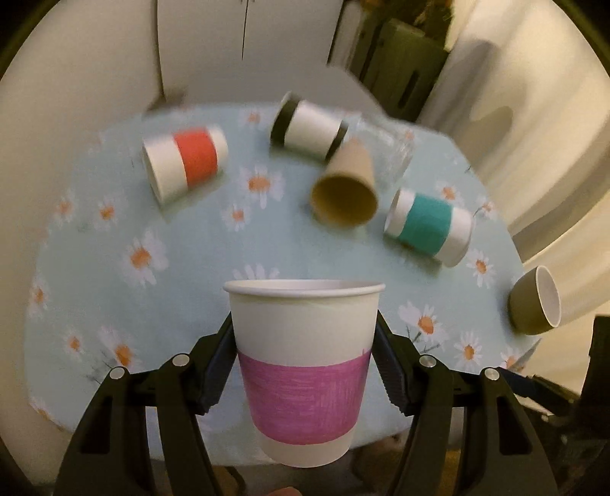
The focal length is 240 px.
Where in the image can you see the purple-banded paper cup? (305, 366)
I need the actual distance from the surface at (376, 138) to the surface at (456, 118), not the on-screen one. (Unit: millimeters) Leave out the unit. 826
what depth is the surface at (447, 304) at
(Unit: millimeters) Leave out the unit. 239
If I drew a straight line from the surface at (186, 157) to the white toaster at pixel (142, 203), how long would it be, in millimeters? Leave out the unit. Can't see any white toaster
